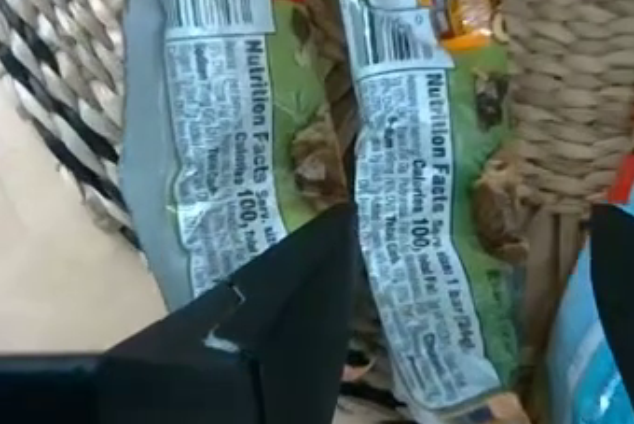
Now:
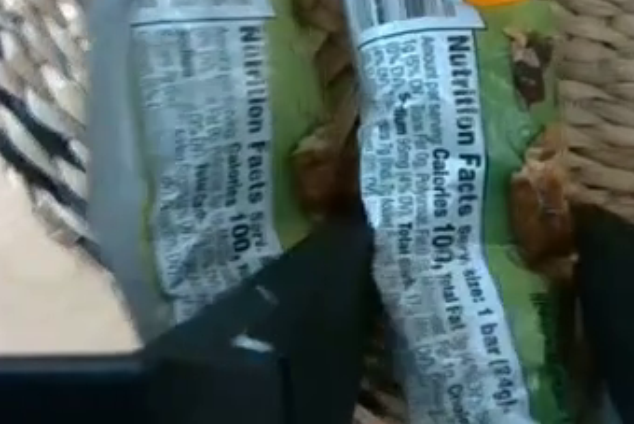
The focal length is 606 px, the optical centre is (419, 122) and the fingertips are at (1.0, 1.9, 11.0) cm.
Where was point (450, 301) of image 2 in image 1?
[426, 273]
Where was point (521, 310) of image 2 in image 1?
[479, 282]
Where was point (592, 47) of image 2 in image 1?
[545, 79]
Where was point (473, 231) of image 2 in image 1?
[444, 224]
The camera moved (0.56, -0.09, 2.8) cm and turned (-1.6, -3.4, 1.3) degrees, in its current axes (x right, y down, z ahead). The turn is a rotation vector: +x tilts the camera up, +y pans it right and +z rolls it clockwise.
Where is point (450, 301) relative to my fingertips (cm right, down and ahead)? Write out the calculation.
Same point in image 1: (426, 273)
Lens distortion: small
Corrected for the turn = (426, 273) rotated by (1.6, 3.4, -1.3) degrees = (465, 255)
Parallax in y = 255 - 301 = -46 px
Pixels from centre = 255 - 122 = 133 px
Depth = (focal length * move down - pixels from centre * move ahead) / parallax = (606 * (-0.09) - 133 * 2.8) / (-46) = (-54.54 - 372.4) / (-46) = -426.94 / (-46) = 9.3 cm
Right of the camera = (x - centre x) * depth / focal length = (450 - 419) * 9.3 / 606 = 0.5 cm
Down from the camera = (y - centre y) * depth / focal length = (301 - 122) * 9.3 / 606 = 2.7 cm
Offset = (right, down, depth) - fingertips = (0.5, 2.7, 9.3) - (1.0, 1.9, 11.0) = (-0.5, 0.8, -1.7) cm
Between the fingers? yes
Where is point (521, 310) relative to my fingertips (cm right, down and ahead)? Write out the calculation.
Same point in image 1: (479, 282)
Lens distortion: small
Corrected for the turn = (479, 282) rotated by (1.6, 3.4, -1.3) degrees = (518, 263)
Parallax in y = 263 - 310 = -47 px
Pixels from centre = 263 - 122 = 141 px
Depth = (focal length * move down - pixels from centre * move ahead) / parallax = (606 * (-0.09) - 141 * 2.8) / (-47) = (-54.54 - 394.8) / (-47) = -449.34 / (-47) = 9.6 cm
Right of the camera = (x - centre x) * depth / focal length = (521 - 419) * 9.6 / 606 = 1.6 cm
Down from the camera = (y - centre y) * depth / focal length = (310 - 122) * 9.6 / 606 = 3.0 cm
Offset = (right, down, depth) - fingertips = (1.6, 3.0, 9.6) - (1.0, 1.9, 11.0) = (0.6, 1.1, -1.4) cm
Between the fingers? yes
